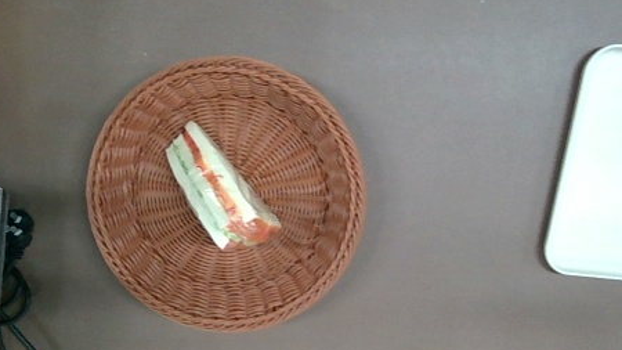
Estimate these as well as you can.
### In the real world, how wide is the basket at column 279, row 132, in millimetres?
291

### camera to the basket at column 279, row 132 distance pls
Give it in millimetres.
592

